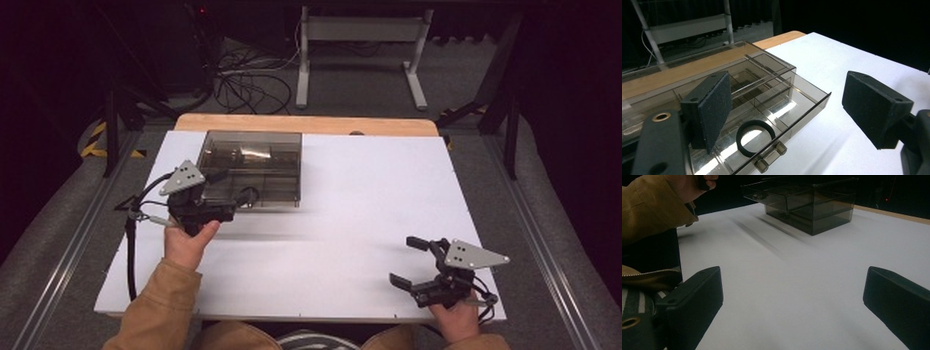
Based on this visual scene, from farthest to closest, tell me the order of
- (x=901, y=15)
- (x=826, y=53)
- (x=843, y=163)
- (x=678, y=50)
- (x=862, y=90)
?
(x=678, y=50) > (x=901, y=15) > (x=826, y=53) > (x=843, y=163) > (x=862, y=90)

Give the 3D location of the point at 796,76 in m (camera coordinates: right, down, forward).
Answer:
(0.030, -0.016, 0.243)

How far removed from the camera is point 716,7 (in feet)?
5.729

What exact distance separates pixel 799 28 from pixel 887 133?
1410mm

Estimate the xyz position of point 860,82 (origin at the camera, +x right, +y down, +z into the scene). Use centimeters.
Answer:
(4.8, -0.3, 8.9)

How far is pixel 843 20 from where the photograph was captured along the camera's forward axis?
3.296 ft

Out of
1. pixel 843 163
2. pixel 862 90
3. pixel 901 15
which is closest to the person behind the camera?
pixel 862 90

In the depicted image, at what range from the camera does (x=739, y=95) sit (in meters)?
0.190

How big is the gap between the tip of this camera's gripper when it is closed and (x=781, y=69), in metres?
0.128

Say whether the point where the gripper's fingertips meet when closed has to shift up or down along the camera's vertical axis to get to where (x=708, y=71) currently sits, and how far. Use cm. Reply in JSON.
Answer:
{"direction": "up", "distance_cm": 3.0}

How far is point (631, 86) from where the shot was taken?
8.36 inches

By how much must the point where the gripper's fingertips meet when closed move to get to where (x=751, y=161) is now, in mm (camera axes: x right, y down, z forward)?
(-32, 62, 26)

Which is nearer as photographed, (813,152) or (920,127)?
(920,127)

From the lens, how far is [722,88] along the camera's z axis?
3.69 inches

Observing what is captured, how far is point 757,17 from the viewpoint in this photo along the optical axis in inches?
91.92

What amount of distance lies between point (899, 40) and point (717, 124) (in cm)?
100.7

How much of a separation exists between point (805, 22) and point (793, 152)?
123.5 cm

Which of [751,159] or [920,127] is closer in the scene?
[920,127]

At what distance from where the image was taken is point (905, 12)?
0.744 m

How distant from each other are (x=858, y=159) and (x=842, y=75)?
0.237m

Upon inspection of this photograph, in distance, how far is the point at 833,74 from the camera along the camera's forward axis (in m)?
0.427

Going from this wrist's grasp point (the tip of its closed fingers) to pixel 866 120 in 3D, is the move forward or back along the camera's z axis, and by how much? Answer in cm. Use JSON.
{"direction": "back", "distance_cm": 2.7}

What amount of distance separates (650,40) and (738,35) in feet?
3.659

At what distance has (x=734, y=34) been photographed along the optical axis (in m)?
2.243

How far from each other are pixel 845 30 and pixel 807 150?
3.214 feet

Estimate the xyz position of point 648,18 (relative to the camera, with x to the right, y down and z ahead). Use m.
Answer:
(-1.138, -0.614, 1.395)

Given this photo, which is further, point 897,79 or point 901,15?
point 901,15
